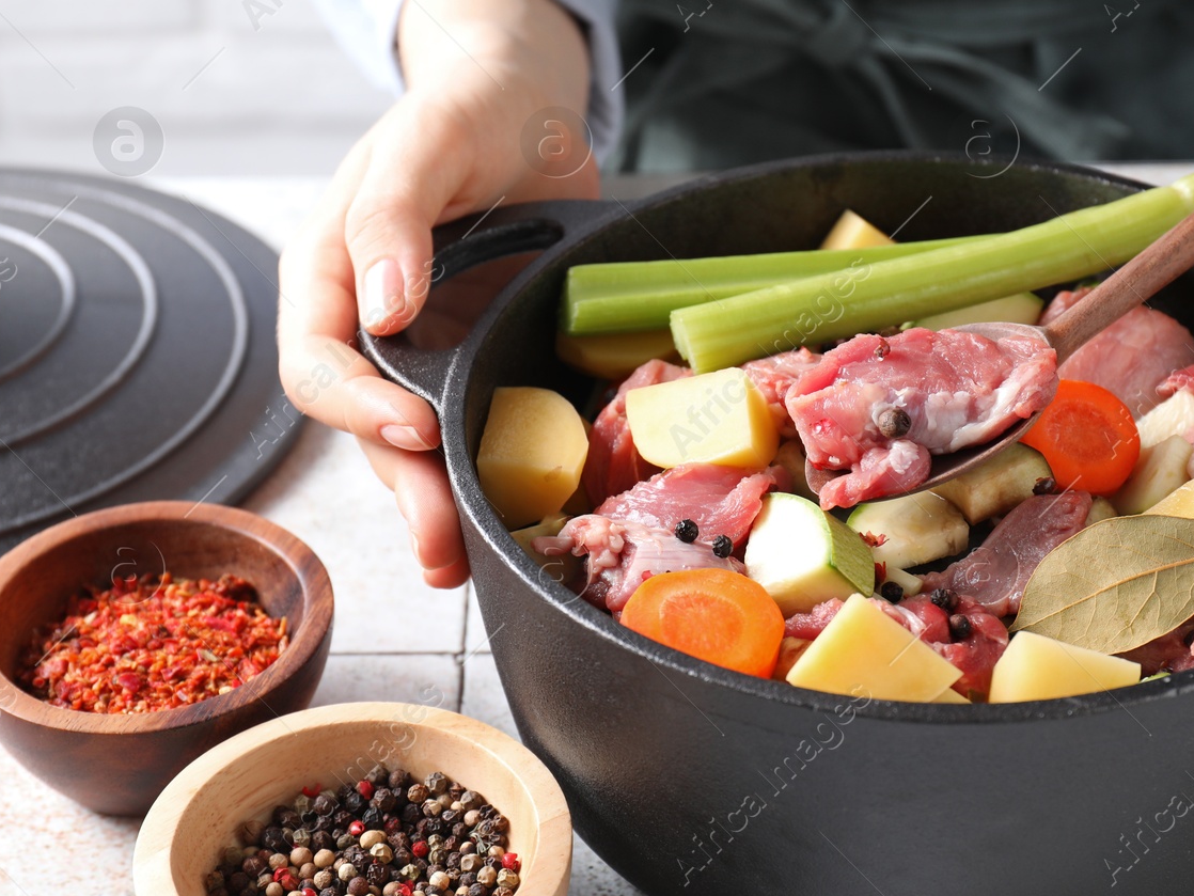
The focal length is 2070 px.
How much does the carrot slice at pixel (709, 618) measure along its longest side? 3.5 centimeters
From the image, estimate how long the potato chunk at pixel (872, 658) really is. 3.2 centimeters
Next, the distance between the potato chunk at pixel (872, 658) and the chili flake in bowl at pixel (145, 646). 20.0 centimeters
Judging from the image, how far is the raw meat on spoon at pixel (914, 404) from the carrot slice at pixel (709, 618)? 7.6 centimeters
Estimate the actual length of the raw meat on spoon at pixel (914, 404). 6.4 centimeters
